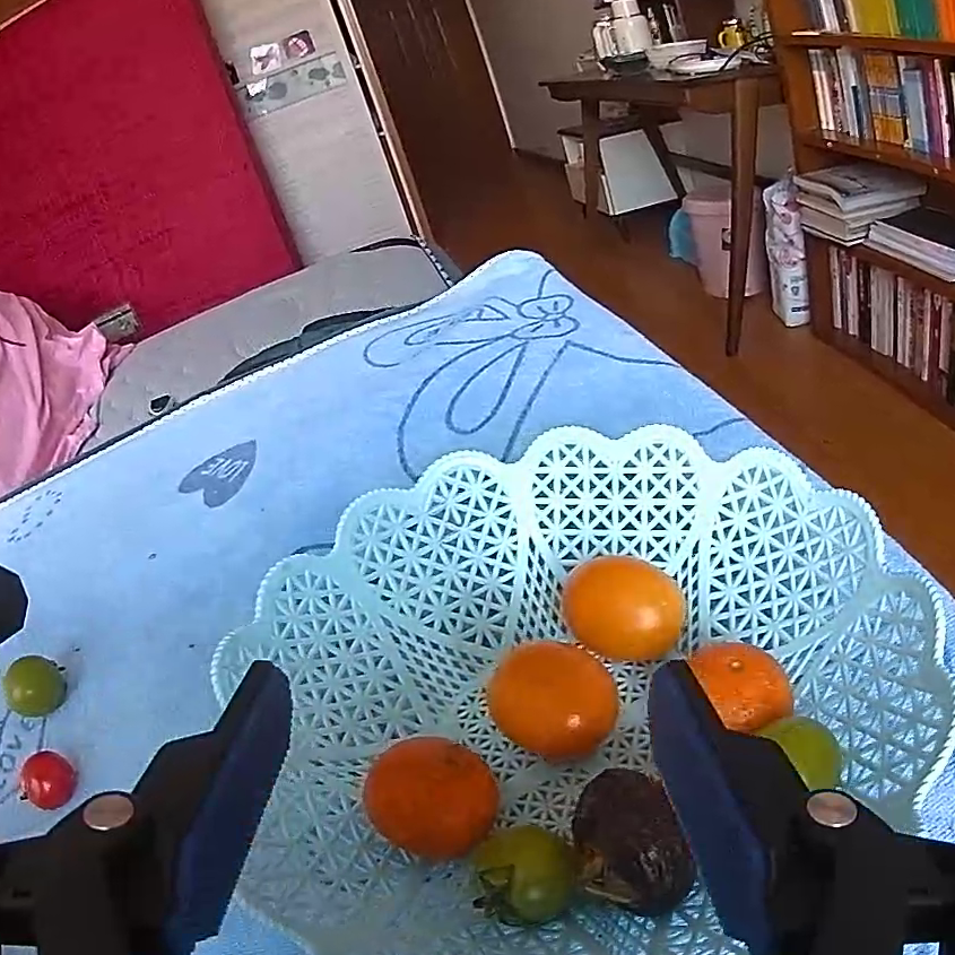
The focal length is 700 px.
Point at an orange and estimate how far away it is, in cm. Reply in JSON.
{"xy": [618, 602], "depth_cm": 23.1}
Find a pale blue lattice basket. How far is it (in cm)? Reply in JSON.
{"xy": [387, 633], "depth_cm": 25.6}
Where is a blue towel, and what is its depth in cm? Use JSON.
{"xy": [141, 550], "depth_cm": 41.5}
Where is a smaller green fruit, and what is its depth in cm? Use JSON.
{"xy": [813, 749], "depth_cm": 15.5}
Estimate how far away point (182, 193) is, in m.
2.688
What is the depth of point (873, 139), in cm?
123.6
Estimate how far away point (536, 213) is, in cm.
348.7
